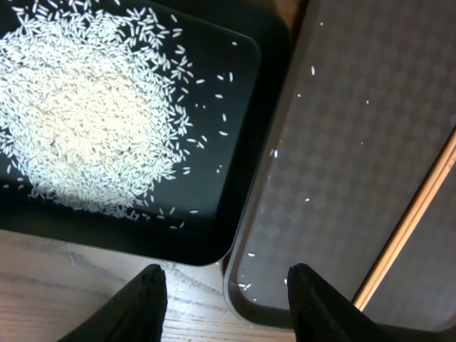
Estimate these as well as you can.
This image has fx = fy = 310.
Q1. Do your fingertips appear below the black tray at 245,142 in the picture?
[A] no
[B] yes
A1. [B]

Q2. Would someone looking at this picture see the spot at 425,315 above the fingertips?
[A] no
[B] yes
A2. [A]

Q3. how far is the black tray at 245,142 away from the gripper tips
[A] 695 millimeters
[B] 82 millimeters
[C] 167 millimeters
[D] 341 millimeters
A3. [C]

